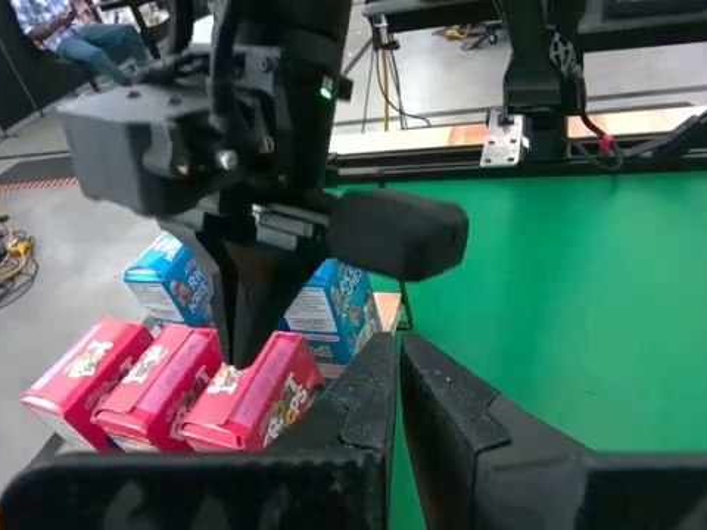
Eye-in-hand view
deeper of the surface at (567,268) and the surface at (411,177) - The surface at (411,177)
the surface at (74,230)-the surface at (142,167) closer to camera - The surface at (142,167)
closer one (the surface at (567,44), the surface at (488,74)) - The surface at (567,44)
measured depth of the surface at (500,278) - 19.9 inches
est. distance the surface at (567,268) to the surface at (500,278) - 2.7 inches
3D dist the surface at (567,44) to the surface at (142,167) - 21.4 inches
